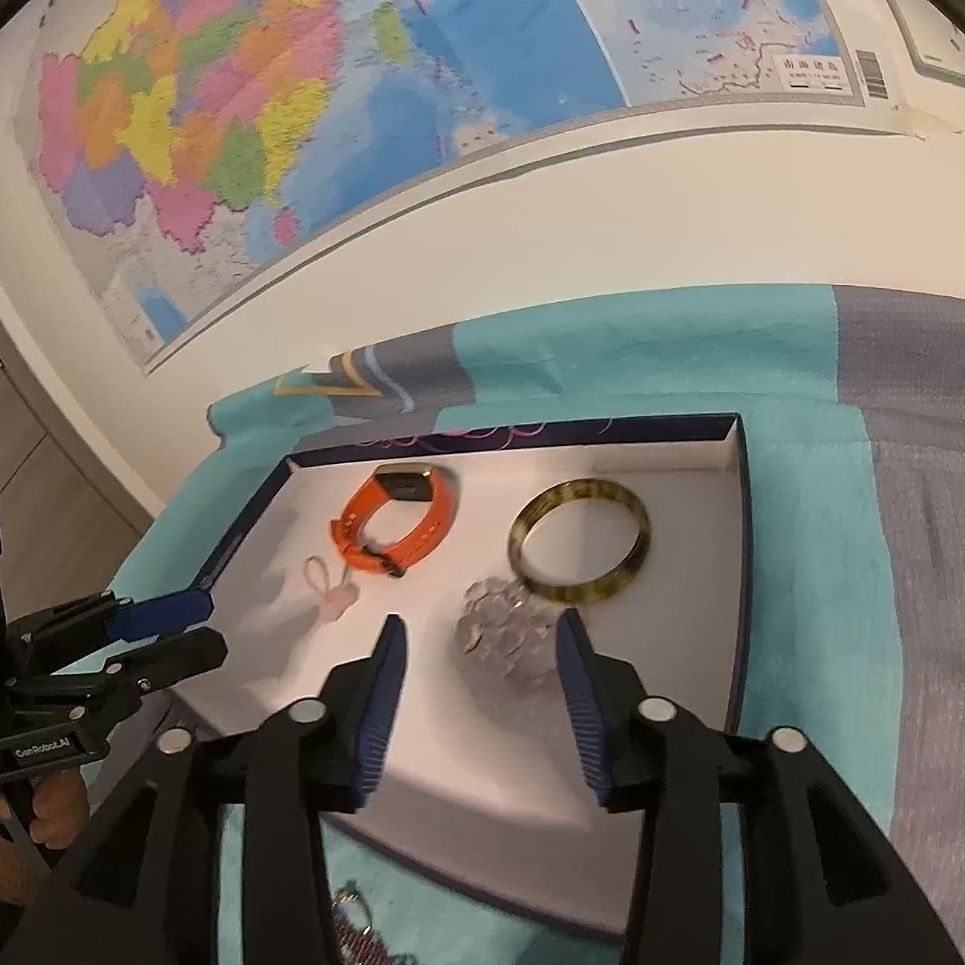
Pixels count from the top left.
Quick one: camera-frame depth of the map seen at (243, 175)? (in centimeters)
26.3
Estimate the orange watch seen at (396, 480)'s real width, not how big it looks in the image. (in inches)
2.6
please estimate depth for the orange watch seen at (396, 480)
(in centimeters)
25.0
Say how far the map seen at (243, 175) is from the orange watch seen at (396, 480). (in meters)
0.304
